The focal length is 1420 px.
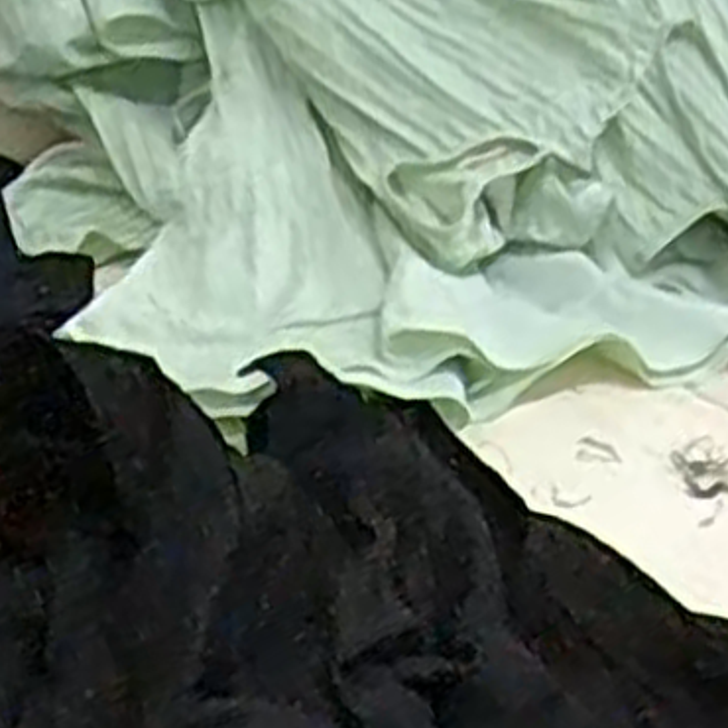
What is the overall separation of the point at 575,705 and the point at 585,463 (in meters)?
0.27

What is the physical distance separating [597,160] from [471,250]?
0.16m

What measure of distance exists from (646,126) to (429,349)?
29.6 centimetres

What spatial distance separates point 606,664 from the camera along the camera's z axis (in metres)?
0.60

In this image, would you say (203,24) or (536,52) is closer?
(536,52)

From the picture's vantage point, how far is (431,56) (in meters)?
1.03

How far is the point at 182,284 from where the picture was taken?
0.96 m

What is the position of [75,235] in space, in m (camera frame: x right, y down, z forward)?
(-0.208, -0.092, 1.066)

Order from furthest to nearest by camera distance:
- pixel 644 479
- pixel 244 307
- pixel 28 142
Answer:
1. pixel 28 142
2. pixel 244 307
3. pixel 644 479

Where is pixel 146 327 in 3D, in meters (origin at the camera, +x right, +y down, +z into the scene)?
(-0.134, -0.022, 0.902)

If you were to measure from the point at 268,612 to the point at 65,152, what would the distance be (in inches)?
27.12

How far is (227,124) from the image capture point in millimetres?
1039

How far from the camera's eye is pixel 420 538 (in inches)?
24.92

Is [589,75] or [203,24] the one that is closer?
[589,75]

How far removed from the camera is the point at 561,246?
39.53 inches

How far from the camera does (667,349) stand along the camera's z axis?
923 millimetres

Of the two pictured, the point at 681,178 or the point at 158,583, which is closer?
the point at 158,583

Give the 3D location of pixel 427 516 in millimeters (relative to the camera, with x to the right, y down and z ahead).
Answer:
(29, 70, 654)

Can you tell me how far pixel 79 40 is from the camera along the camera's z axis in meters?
1.14

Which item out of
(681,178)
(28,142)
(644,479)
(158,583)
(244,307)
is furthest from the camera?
(28,142)

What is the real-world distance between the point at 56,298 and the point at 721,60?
0.52 m

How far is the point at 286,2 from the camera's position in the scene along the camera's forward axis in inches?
41.37

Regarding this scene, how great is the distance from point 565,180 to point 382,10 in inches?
7.20
